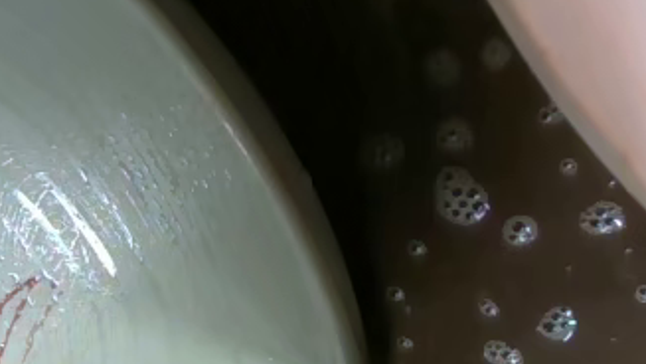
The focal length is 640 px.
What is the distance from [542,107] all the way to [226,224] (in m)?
0.049

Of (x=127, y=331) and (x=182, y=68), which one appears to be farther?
(x=127, y=331)

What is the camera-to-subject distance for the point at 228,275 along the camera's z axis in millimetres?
102

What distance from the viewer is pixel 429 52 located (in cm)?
7.7

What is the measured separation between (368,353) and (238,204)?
31mm

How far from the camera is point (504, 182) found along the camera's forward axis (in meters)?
0.081

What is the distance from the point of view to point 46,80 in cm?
9.7

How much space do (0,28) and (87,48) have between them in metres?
0.015

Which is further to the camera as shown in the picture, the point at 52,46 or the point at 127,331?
the point at 127,331

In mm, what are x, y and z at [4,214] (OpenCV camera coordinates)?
(-54, 5, 113)

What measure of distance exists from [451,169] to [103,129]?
52 millimetres

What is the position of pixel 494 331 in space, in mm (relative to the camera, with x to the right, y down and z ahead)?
(25, 22, 93)

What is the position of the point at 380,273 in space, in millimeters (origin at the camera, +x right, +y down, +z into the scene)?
(9, 13, 94)

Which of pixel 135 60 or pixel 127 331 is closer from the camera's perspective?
pixel 135 60

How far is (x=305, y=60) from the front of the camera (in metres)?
0.083

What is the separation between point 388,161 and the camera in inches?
3.36

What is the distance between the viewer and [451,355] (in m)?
0.097

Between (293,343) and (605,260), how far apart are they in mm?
48

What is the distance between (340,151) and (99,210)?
0.043m

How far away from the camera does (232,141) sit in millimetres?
91

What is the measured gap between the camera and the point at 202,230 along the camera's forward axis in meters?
0.100
